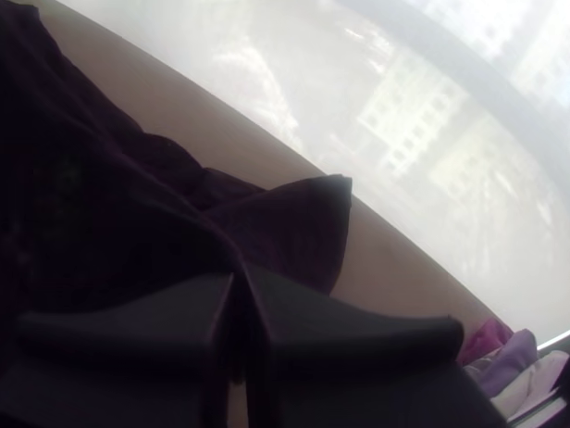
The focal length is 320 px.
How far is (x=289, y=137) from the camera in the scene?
2.060ft

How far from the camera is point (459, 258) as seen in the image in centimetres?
58.9

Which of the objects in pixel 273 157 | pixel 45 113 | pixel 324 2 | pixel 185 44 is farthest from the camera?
pixel 185 44

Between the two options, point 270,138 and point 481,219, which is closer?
point 270,138

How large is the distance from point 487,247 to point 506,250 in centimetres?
4.5

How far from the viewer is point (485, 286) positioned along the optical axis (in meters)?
0.583

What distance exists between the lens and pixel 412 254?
352mm

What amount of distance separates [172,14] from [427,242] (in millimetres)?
737

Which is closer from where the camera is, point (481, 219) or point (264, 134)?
point (264, 134)

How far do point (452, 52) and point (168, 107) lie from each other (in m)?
0.438

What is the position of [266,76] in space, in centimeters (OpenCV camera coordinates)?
(-3.0, -26.5, 57.6)

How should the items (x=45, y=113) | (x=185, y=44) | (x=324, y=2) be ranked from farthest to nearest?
(x=185, y=44) > (x=324, y=2) > (x=45, y=113)

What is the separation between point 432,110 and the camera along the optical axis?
482 mm

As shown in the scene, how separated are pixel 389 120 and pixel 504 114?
21.5 cm

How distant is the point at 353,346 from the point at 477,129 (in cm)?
54.8

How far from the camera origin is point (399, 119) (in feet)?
1.700

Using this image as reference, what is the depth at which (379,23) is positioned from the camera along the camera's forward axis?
17.29 inches

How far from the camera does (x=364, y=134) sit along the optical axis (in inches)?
22.09

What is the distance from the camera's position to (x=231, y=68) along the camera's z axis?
1.954ft

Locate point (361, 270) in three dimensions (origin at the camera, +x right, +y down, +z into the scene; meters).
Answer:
(0.077, 0.057, 0.310)

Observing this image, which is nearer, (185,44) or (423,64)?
(423,64)

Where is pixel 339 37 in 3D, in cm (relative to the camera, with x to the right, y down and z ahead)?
(10.2, -29.8, 48.1)

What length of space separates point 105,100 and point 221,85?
0.383 m
